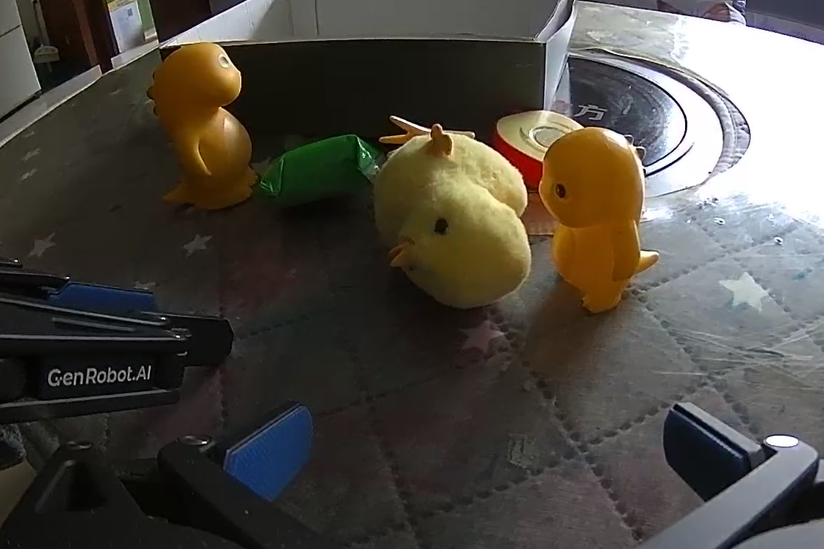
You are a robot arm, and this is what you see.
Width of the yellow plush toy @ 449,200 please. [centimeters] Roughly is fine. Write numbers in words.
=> Six centimetres
